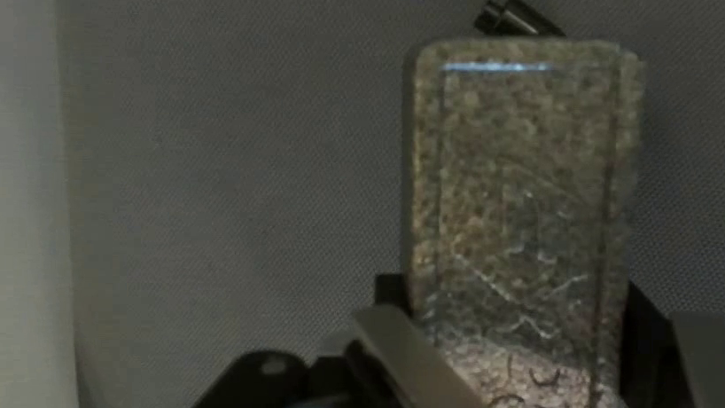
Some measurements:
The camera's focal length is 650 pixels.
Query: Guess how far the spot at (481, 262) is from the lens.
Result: 142 millimeters
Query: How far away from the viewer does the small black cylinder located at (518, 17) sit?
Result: 201 millimeters
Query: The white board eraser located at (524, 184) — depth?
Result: 139 millimeters
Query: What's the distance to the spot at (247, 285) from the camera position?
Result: 254 millimeters
